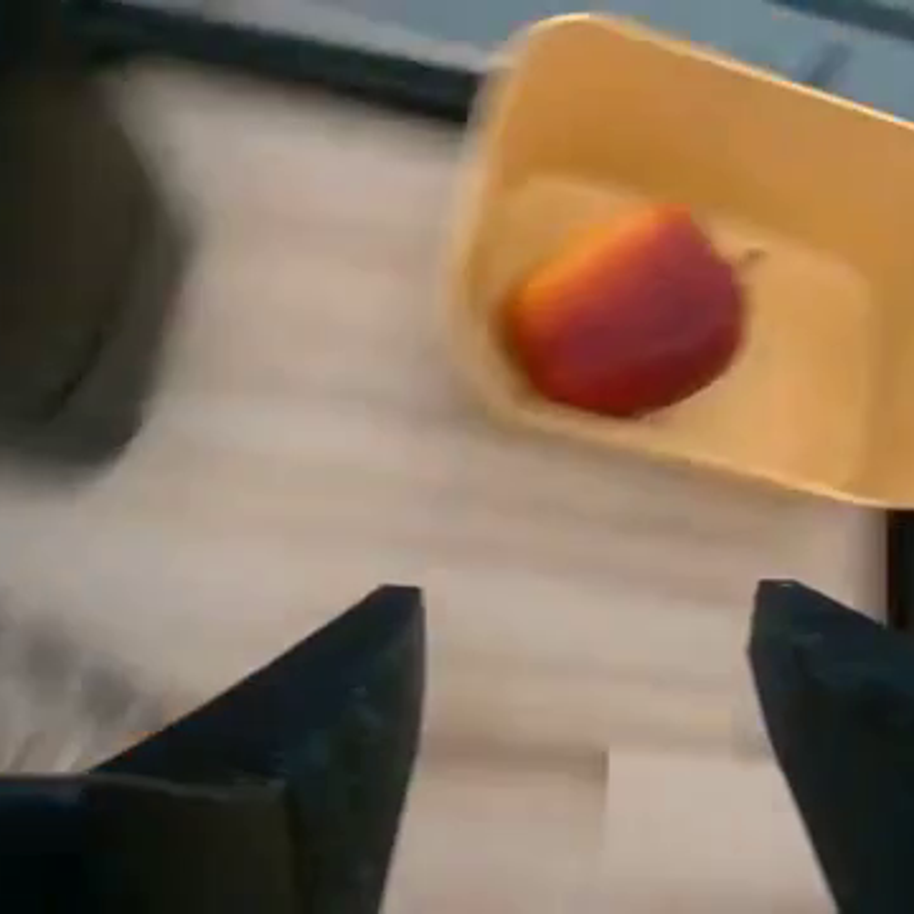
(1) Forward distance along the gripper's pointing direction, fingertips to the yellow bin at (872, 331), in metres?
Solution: around 0.260 metres
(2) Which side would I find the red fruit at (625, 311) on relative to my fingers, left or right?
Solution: right
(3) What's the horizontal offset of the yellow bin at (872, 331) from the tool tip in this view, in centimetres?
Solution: 14.2 centimetres to the right
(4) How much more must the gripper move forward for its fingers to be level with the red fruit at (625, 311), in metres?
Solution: around 0.190 metres
